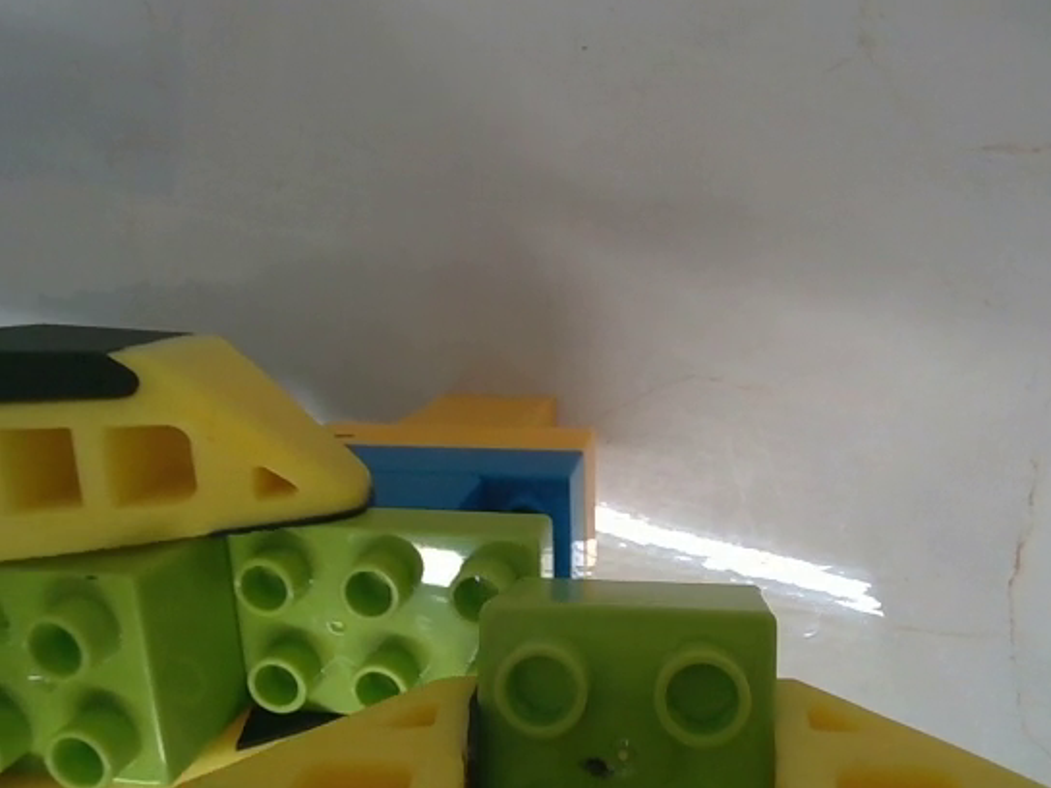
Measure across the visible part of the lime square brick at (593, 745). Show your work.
Real size ≈ 3.0 cm
Edge pixels: (482, 745), (775, 745)
Size in the image = 775 − 482 = 293 px
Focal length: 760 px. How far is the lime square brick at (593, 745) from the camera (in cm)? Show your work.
Depth = focal length × real size / size in the image = 760 × 3.0 / 293 = 7.8 cm
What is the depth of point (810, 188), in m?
0.188
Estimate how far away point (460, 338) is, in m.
0.208
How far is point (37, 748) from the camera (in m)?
0.105
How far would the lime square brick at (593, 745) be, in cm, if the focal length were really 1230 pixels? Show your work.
Depth = focal length × real size / size in the image = 1230 × 3.0 / 293 = 12.6 cm
